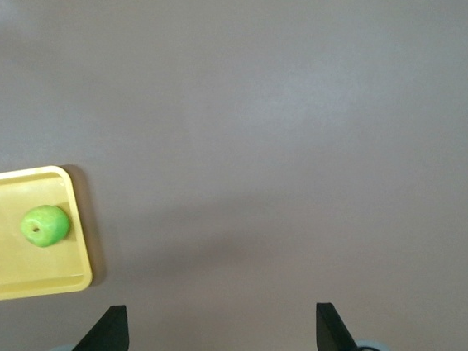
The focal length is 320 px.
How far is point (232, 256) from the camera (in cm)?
65.8
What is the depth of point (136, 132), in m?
0.631
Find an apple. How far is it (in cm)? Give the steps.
Position in the image: (45, 225)
Edge pixels: (29, 241), (60, 210)
Size in pixels = sqrt((60 - 29)^2 + (241 - 210)^2) = 44 px
True size: about 8.0 cm
Depth = focal length * true size / size in pixels = 320 * 8.0 / 44 = 58.2 cm
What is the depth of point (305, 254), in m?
0.647
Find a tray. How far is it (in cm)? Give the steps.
Position in the image: (16, 268)
Edge pixels: (20, 170), (35, 294)
Size in pixels = sqrt((35 - 20)^2 + (294 - 170)^2) = 125 px
True size: about 26.4 cm
Depth = focal length * true size / size in pixels = 320 * 26.4 / 125 = 67.6 cm
